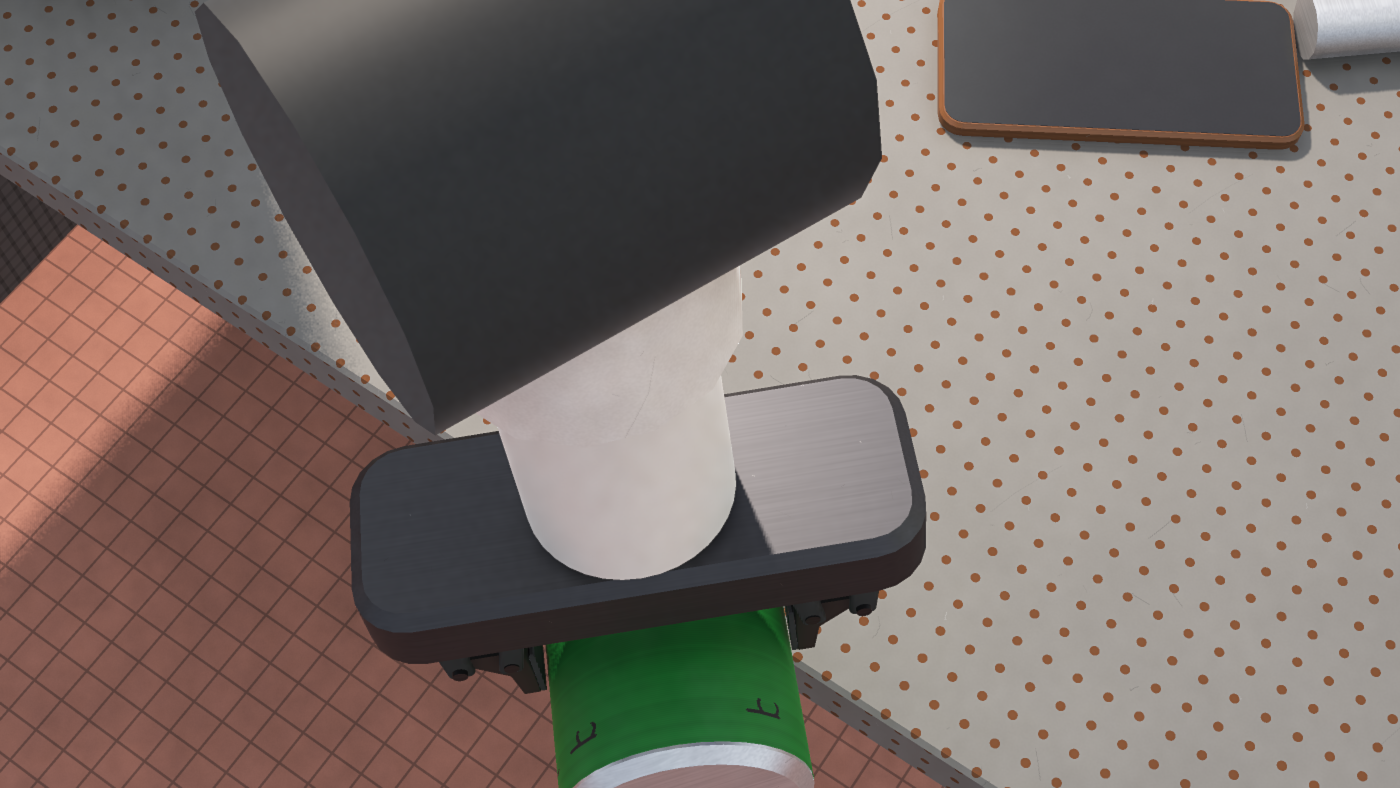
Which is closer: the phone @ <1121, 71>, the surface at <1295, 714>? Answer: The surface at <1295, 714>.
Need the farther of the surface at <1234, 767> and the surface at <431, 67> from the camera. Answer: The surface at <1234, 767>.
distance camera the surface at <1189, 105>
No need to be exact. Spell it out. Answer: Thirty inches.
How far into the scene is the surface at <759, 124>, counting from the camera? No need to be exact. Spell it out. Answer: Fourteen inches.
